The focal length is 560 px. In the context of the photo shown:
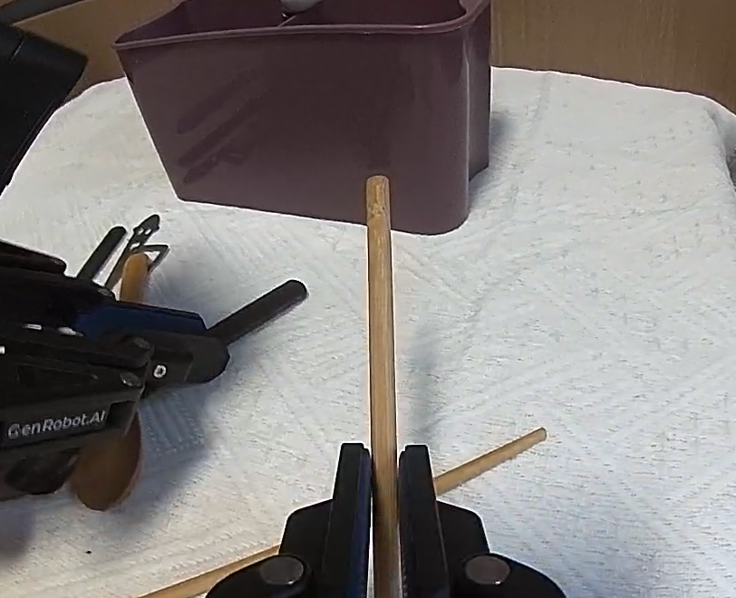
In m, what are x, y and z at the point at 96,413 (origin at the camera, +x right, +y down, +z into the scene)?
(-0.079, 0.033, 0.146)

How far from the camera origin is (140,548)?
0.171 metres

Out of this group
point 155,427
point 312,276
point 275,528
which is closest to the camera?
point 275,528

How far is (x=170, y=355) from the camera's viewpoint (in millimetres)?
190

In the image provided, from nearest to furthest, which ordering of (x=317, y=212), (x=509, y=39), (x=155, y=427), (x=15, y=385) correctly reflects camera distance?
(x=15, y=385), (x=155, y=427), (x=317, y=212), (x=509, y=39)

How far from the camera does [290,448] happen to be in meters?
0.193

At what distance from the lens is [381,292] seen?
0.152 metres

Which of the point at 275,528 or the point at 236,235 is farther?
the point at 236,235

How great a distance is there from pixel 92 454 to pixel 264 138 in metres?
0.161

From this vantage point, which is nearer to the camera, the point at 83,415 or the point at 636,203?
the point at 83,415

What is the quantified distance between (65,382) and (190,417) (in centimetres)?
7.6

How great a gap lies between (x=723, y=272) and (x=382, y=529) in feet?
0.661

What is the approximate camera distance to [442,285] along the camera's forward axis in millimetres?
238

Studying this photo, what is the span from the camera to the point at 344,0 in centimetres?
26.2

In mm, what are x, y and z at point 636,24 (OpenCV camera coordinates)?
(189, -197, 329)

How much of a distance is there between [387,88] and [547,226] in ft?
0.334

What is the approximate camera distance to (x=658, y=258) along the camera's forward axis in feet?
0.757

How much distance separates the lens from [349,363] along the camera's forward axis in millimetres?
216

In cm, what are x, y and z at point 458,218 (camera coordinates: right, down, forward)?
(4.2, -3.8, 26.0)

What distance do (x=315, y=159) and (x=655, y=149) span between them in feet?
0.655

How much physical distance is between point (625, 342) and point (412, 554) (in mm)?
154

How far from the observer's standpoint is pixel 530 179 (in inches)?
11.12

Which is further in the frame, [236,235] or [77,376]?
[236,235]
